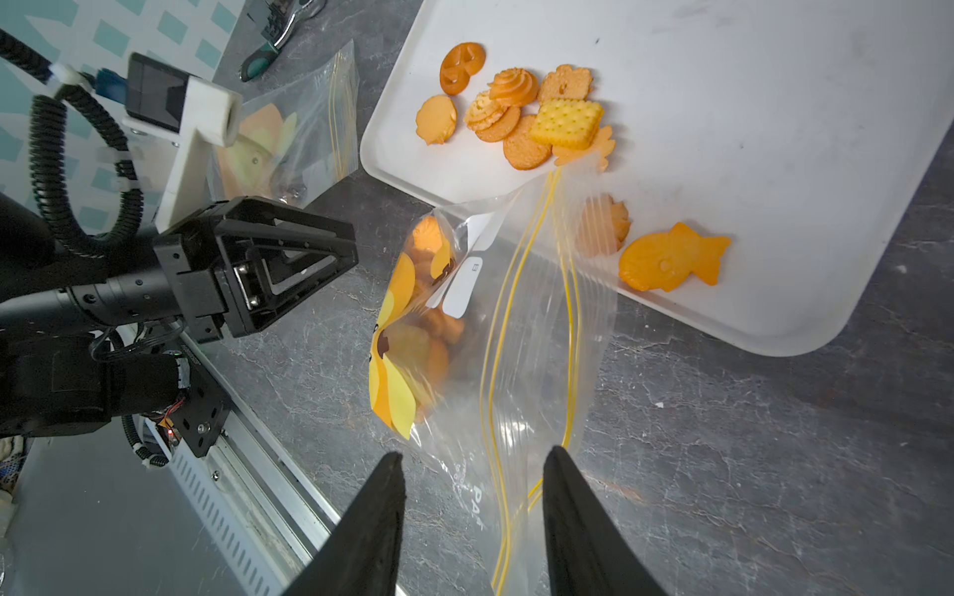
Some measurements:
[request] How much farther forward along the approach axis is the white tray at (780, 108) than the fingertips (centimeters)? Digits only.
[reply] 17.7
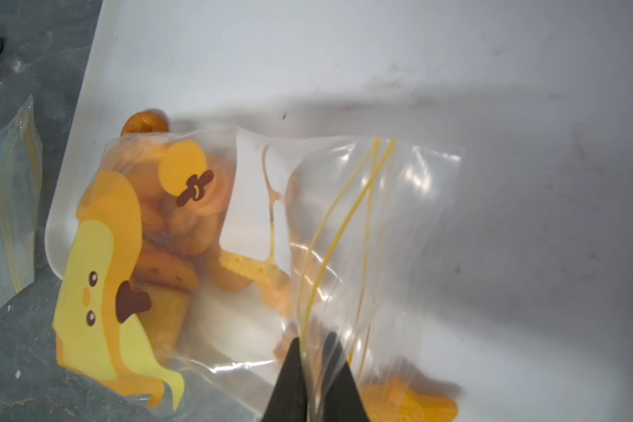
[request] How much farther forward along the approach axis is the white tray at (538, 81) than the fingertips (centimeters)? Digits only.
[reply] 7.6
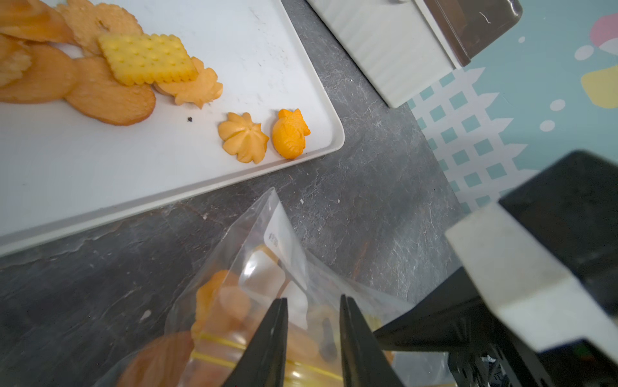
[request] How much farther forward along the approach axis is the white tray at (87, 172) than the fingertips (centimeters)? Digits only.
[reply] 4.3
